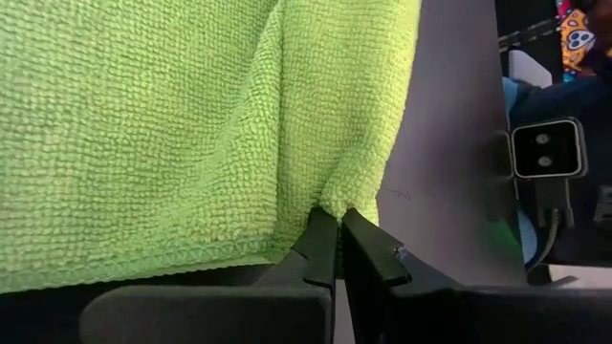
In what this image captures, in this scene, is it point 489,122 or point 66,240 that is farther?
point 489,122

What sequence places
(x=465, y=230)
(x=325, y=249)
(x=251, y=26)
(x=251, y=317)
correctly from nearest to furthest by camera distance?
(x=251, y=317) → (x=325, y=249) → (x=251, y=26) → (x=465, y=230)

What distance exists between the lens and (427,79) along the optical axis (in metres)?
0.195

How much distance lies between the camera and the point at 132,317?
35mm

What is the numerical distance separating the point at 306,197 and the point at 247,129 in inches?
1.24

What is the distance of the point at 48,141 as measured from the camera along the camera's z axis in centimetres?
8.6

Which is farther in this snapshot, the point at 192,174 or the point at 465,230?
the point at 465,230

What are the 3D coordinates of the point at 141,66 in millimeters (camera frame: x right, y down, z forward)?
(-56, -36, 102)

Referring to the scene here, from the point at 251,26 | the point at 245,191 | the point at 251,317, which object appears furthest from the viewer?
the point at 251,26

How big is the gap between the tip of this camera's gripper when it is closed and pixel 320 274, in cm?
4.7

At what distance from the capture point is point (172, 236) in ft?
0.306

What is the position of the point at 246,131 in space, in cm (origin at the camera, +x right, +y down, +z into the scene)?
(-2.2, -1.5, 10.8)

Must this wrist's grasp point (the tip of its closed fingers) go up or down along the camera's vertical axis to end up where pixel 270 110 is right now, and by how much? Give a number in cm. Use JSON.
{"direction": "up", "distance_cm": 4.2}

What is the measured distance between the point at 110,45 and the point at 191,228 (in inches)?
2.54

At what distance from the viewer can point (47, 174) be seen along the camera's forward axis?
0.085 meters

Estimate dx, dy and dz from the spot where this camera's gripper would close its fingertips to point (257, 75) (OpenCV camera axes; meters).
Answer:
(-0.029, -0.056, 0.005)

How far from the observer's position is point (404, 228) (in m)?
0.164

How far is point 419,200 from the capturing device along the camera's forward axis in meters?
0.175

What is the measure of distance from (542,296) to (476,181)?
0.213 m

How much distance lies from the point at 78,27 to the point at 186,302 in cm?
10.1

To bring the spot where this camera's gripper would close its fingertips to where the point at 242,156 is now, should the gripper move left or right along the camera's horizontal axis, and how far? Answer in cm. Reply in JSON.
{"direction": "left", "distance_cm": 3.2}

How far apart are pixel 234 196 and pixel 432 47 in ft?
0.571

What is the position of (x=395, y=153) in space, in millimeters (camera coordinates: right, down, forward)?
(46, -12, 166)

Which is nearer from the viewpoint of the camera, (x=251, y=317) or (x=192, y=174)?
(x=251, y=317)

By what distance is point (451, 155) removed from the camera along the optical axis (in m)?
0.205

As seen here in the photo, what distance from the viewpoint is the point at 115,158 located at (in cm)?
9.5
